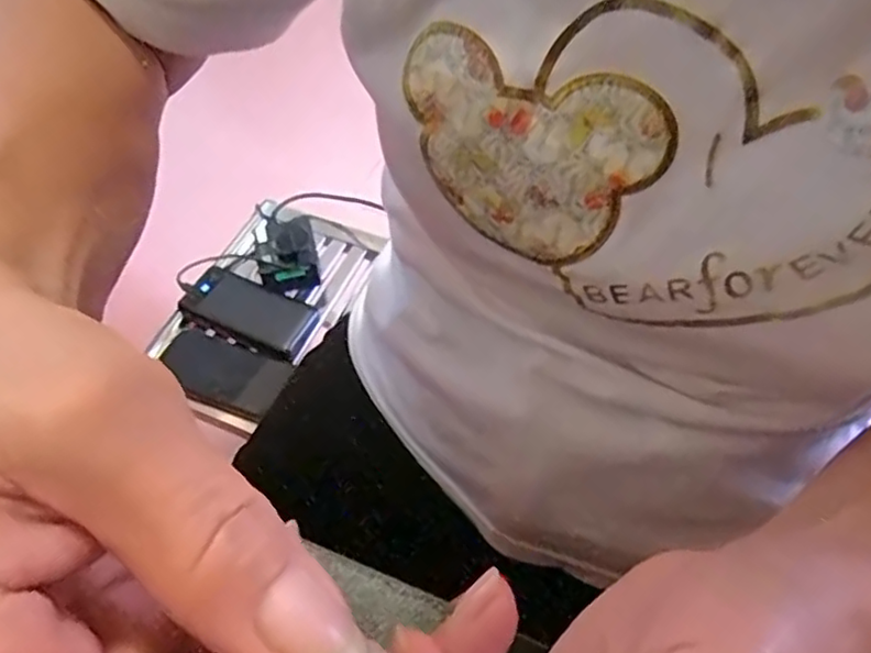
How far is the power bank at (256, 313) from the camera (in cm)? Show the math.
Edge pixels: (191, 287), (307, 337)
Physical size ≈ 14.7 cm
Size in the image = sqrt((307 - 191)^2 + (337 - 287)^2) = 126 px
Focal length ≈ 680 px
Distance from the camera = focal length * physical size / size in the image = 680 * 14.7 / 126 = 79.3 cm
